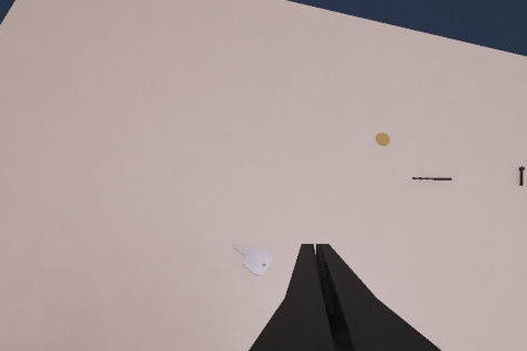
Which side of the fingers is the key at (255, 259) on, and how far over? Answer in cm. It comes to 3.9 cm to the left.
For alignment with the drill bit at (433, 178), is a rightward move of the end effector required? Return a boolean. True
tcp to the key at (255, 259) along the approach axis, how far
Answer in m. 0.254 m or so.
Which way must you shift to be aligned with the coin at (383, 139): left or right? I'm going with right.
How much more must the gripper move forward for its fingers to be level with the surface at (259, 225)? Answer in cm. 28.5 cm in the pointing direction.
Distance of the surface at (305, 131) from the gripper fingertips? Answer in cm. About 38.2 cm.
